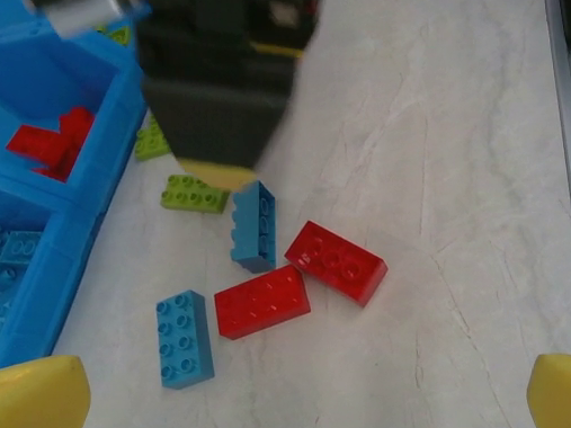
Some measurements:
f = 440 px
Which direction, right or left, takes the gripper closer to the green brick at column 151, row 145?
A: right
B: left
B

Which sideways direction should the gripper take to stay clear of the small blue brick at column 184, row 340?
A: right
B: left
A

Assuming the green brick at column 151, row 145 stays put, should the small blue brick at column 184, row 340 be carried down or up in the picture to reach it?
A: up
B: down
A

